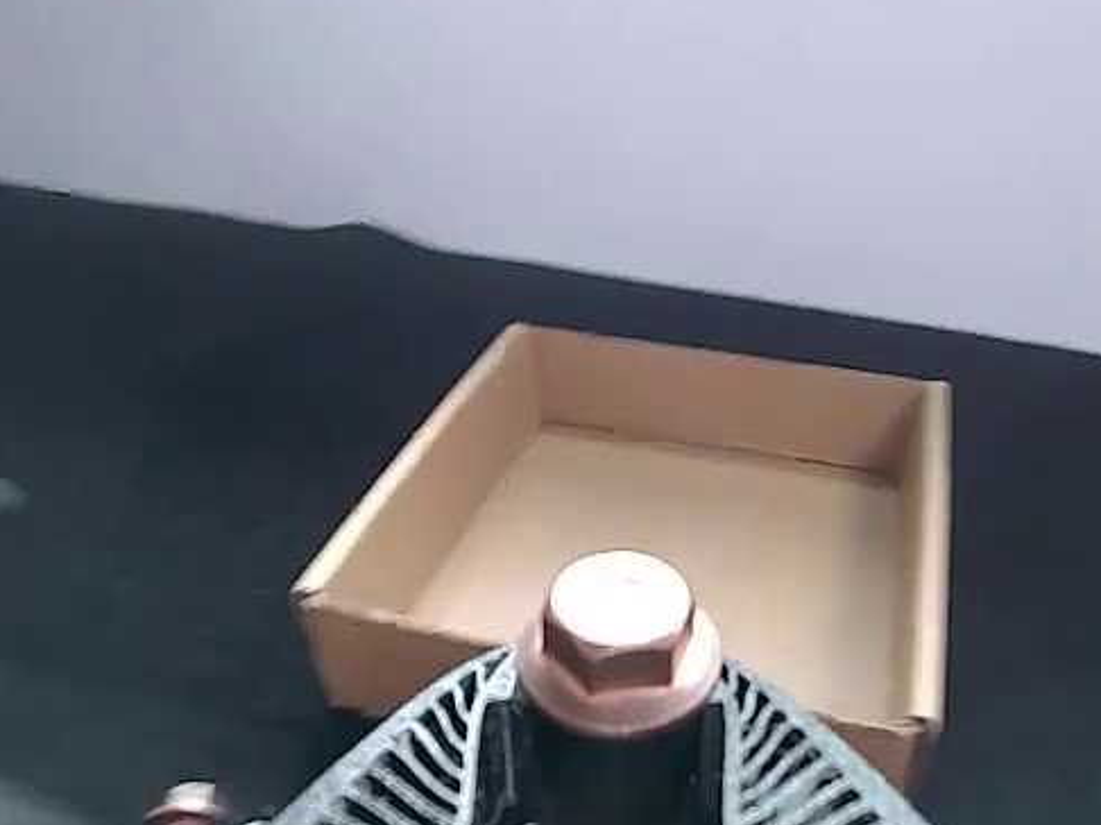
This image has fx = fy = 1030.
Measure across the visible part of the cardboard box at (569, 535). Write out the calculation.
True span ≈ 15.9 cm
Edge pixels: (359, 506), (945, 587)
Apparent span = √((945 - 359)² + (587 - 506)²) = 592 px
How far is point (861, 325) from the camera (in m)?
0.474
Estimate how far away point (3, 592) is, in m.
0.318
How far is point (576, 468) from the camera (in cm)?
37.2
